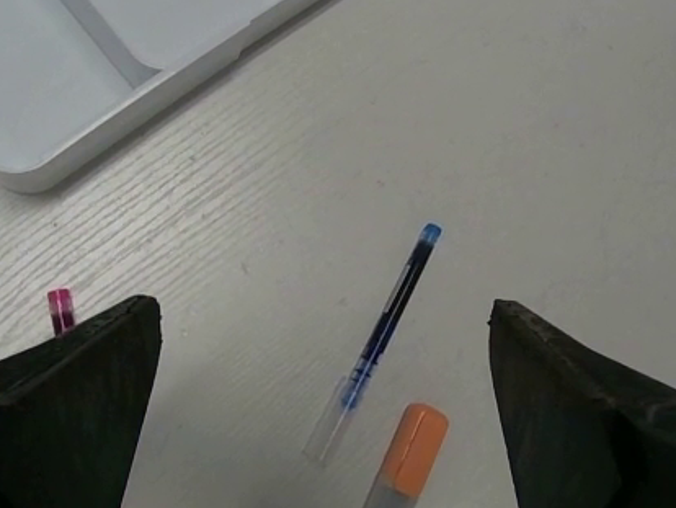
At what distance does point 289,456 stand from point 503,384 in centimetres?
21.5

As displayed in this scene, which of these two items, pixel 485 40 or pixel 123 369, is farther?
pixel 485 40

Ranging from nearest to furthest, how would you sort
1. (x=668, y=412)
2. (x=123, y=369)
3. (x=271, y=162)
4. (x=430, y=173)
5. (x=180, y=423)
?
(x=668, y=412), (x=123, y=369), (x=180, y=423), (x=271, y=162), (x=430, y=173)

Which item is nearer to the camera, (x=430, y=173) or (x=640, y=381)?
(x=640, y=381)

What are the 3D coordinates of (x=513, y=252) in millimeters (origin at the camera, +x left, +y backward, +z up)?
(-105, -381, 1)

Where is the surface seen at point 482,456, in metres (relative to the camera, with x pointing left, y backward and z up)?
(-0.080, -0.357, -0.113)

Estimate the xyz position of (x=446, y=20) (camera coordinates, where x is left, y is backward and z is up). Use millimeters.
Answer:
(-67, -390, 143)

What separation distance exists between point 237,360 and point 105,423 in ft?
0.681

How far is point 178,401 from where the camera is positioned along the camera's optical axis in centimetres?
31.3

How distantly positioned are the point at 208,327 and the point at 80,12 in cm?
16.7

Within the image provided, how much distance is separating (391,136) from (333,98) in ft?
0.128

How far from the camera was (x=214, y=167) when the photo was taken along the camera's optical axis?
0.334 meters

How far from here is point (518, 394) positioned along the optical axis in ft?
0.401

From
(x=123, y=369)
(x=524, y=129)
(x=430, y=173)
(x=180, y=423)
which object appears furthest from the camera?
(x=524, y=129)

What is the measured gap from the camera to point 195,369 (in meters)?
0.318

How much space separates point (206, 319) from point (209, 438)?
0.190ft

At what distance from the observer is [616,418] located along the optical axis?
0.258 feet

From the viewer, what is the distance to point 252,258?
334 mm

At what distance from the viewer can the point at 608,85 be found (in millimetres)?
421

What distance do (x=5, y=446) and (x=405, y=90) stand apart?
0.325 metres

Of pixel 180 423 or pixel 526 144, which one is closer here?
pixel 180 423

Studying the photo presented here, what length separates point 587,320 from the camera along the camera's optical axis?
1.280 ft

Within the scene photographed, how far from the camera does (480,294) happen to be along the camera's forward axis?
1.217ft
